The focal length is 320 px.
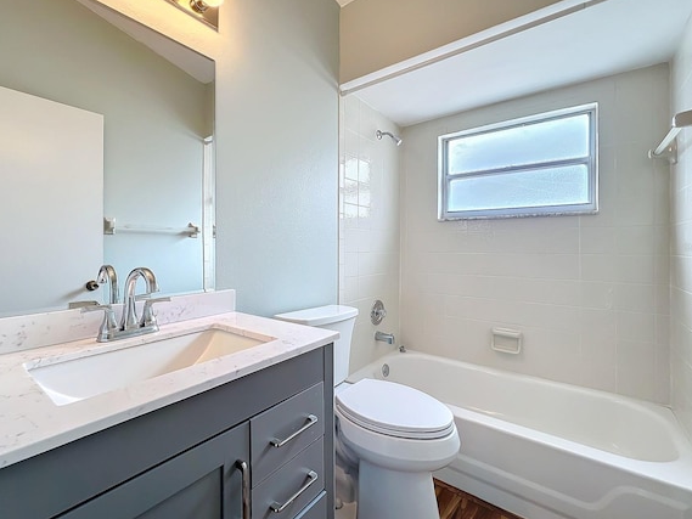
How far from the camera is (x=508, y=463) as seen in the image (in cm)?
148

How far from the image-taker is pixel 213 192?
4.06 feet

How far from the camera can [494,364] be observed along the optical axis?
86.1 inches

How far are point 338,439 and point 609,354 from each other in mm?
1575

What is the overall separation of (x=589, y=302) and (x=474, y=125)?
1.31m

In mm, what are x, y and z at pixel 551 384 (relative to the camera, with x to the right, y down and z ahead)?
(1214, 737, 1977)

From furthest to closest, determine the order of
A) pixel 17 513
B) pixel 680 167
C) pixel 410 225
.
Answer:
pixel 410 225, pixel 680 167, pixel 17 513

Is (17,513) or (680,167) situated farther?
(680,167)

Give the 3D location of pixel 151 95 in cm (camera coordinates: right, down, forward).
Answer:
(-67, -57, 109)

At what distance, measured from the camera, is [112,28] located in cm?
97

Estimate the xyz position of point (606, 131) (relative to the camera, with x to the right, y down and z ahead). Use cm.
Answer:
(146, -72, 182)

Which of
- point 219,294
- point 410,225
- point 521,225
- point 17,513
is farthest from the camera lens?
point 410,225

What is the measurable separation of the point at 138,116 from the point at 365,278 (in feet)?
4.92

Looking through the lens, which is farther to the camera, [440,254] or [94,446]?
[440,254]

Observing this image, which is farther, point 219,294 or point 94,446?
point 219,294

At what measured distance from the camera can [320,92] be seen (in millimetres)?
1764

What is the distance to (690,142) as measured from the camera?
1.37 meters

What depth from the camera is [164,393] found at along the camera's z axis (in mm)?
586

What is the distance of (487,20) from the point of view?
1384 mm

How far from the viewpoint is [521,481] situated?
1.46 metres

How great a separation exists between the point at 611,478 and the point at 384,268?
1.51m

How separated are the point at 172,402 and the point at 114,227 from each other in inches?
26.3

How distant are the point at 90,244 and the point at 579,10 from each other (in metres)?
1.95
